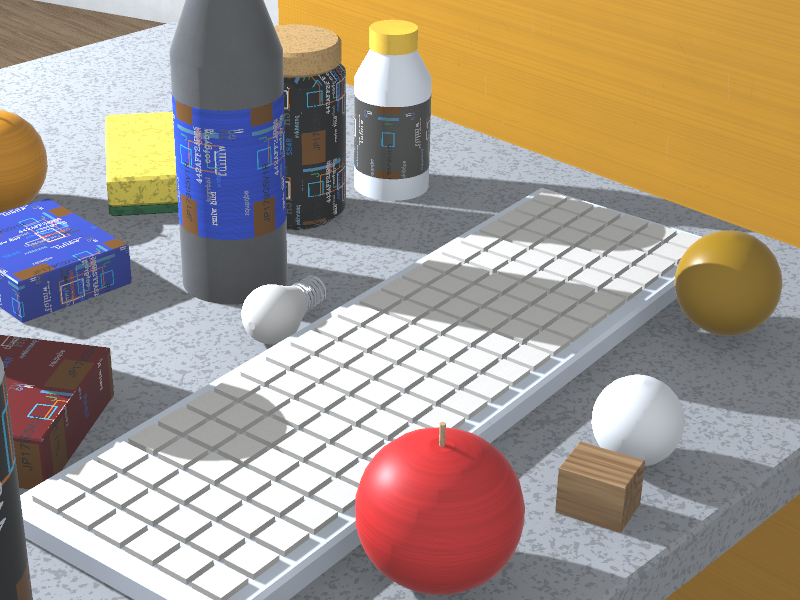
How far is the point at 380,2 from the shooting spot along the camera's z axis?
4.235 feet

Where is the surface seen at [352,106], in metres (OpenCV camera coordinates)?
(-0.035, -0.142, 1.120)

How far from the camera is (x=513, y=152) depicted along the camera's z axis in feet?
3.44

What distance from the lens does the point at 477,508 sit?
59.6cm

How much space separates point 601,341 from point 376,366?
0.12 m

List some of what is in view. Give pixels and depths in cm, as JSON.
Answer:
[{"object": "box", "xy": [55, 260], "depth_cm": 83.7}, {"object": "block", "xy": [599, 486], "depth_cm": 66.4}]

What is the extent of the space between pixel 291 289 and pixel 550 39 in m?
0.45

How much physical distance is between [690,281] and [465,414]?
161 mm

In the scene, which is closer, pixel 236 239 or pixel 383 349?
pixel 383 349

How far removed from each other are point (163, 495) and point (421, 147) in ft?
1.22

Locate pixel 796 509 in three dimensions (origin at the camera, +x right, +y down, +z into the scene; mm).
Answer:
(302, 160, 1159)

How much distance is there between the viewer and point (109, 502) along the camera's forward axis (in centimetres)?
65.8

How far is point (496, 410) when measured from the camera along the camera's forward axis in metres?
0.73

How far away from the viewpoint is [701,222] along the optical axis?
954mm

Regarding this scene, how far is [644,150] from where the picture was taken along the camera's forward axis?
1.15 meters

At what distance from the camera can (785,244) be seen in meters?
0.93

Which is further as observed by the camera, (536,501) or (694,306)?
(694,306)

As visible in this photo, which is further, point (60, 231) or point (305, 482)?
point (60, 231)
